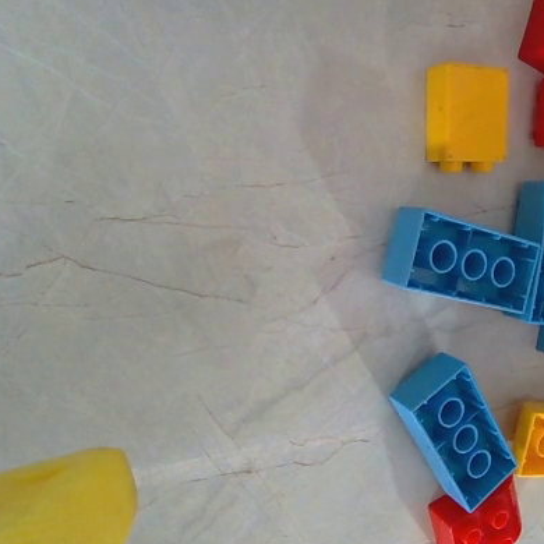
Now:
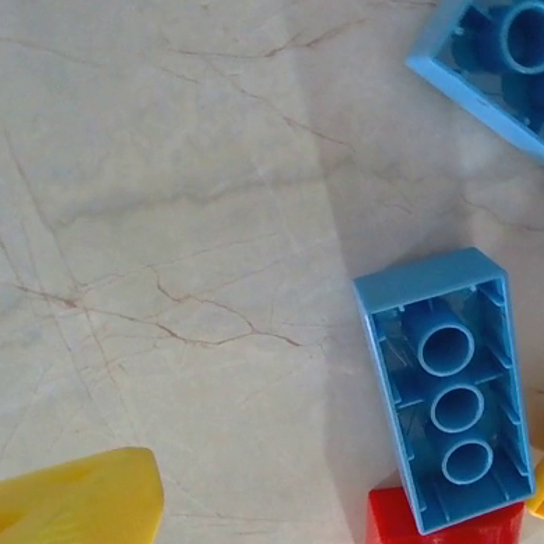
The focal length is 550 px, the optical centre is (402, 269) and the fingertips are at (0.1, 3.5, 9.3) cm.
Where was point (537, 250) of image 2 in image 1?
[469, 336]
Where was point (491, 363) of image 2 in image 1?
[472, 408]
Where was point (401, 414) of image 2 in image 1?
[440, 454]
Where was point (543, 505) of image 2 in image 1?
[523, 469]
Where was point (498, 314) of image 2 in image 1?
[469, 384]
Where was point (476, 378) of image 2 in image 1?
[467, 418]
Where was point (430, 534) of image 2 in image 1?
[474, 511]
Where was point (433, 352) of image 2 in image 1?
[445, 416]
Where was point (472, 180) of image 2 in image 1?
[427, 317]
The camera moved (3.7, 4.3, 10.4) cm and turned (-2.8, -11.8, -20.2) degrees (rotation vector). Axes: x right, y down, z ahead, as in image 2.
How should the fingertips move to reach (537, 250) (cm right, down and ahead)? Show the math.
In image 1: (469, 336)
Lens distortion: small
Without the rotation = (469, 336) rotated by (2.8, 11.8, 20.2) degrees = (561, 352)
Shift in y = 352 - 250 = 102 px
Pixels from centre = 352 - 269 = 83 px
Depth = (focal length * move down - pixels from centre * move ahead) / shift = (550 * 4.3 - 83 * 10.4) / 102 = (2365 - 863.2) / 102 = 1501.8 / 102 = 14.7 cm
Right of the camera = (x - centre x) * depth / focal length = (537 - 402) * 14.7 / 550 = 3.6 cm
Down from the camera = (y - centre y) * depth / focal length = (250 - 269) * 14.7 / 550 = -0.5 cm
From the fingertips = (right, down, depth) - fingertips = (3.6, -0.5, 14.7) - (0.1, 3.5, 9.3) = (3.5, -4.0, 5.4) cm
Between the fingers? no
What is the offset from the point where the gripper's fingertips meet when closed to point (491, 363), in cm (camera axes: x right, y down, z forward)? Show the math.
In image 1: (472, 408)
Lens distortion: small
Without the rotation = (472, 408) rotated by (2.8, 11.8, 20.2) degrees = (538, 421)
Shift in y = 421 - 363 = 58 px
Pixels from centre = 421 - 269 = 152 px
Depth = (focal length * move down - pixels from centre * move ahead) / shift = (550 * 4.3 - 152 * 10.4) / 58 = (2365 - 1580.8) / 58 = 784.2 / 58 = 13.5 cm
Right of the camera = (x - centre x) * depth / focal length = (491 - 402) * 13.5 / 550 = 2.2 cm
Down from the camera = (y - centre y) * depth / focal length = (363 - 269) * 13.5 / 550 = 2.3 cm
From the fingertips = (right, down, depth) - fingertips = (2.2, 2.3, 13.5) - (0.1, 3.5, 9.3) = (2.1, -1.2, 4.2) cm
Between the fingers? no
